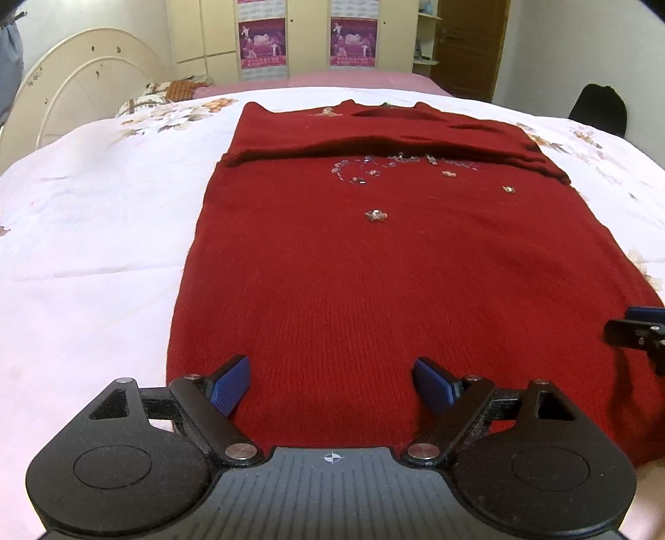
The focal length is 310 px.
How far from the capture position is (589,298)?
183 millimetres

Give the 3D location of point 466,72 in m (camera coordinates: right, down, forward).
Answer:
(1.431, -2.306, 2.505)

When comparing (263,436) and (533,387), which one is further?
(263,436)

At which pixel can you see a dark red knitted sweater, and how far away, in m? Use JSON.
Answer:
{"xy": [374, 266], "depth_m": 0.195}

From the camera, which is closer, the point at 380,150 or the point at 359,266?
the point at 359,266

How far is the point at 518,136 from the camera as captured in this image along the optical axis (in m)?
0.37

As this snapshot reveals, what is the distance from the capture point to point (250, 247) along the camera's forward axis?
0.671 feet

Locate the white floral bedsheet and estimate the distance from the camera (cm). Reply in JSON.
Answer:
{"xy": [96, 233], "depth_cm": 22.4}

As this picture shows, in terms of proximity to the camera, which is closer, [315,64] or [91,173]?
[91,173]

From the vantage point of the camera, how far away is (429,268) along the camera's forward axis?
0.643 ft

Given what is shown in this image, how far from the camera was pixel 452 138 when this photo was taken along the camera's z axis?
32.5 cm

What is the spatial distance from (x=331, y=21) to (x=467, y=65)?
5.229 feet

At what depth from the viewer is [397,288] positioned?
0.18 metres

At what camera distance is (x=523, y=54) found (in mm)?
2078

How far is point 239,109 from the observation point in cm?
44.0

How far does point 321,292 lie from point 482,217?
158mm

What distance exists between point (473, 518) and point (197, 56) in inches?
115.57

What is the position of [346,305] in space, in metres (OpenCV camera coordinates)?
(0.007, 0.010, 0.174)

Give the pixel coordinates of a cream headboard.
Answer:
(78, 92)

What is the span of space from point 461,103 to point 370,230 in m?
0.52

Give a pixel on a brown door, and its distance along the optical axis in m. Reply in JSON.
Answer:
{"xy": [473, 46], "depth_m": 2.258}
